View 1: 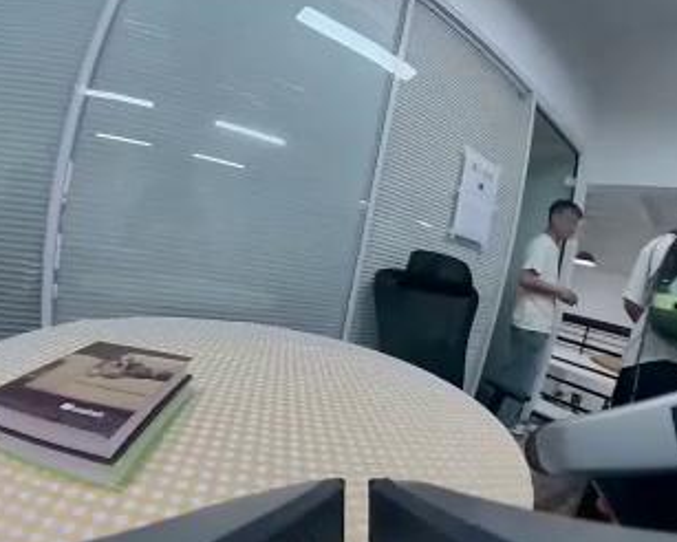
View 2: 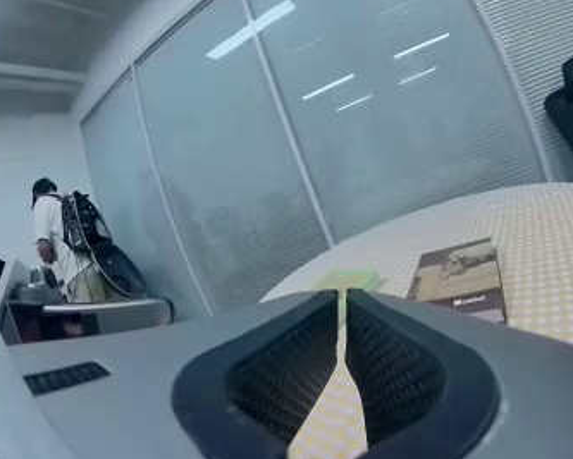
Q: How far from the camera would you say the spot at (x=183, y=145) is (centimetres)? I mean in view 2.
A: Roughly 161.9 cm.
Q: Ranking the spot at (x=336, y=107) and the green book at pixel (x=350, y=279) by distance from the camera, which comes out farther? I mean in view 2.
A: The spot at (x=336, y=107).
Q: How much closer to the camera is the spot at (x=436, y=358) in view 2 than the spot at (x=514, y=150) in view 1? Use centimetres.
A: 180.8 cm.
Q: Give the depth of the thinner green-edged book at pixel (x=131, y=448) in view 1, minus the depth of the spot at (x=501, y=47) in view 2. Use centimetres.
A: -40.7 cm.
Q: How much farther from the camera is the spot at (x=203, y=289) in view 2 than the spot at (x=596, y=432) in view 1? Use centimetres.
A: 181.4 cm.
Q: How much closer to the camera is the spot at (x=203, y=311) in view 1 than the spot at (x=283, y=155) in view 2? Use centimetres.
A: 23.0 cm.
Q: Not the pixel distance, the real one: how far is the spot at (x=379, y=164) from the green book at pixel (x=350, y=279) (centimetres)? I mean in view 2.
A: Roughly 69.7 cm.
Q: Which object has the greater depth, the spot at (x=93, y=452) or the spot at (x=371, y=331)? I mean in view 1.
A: The spot at (x=371, y=331).
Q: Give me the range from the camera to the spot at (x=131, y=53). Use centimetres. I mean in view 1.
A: Roughly 87.1 cm.
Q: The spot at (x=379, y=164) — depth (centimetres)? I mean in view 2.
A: Roughly 111.1 cm.
